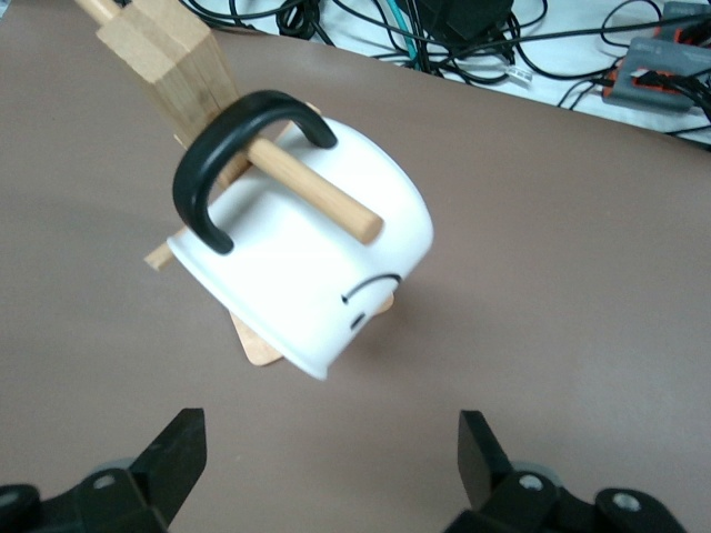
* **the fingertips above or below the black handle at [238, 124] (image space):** below
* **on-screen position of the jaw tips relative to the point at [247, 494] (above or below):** above
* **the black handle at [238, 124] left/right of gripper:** left
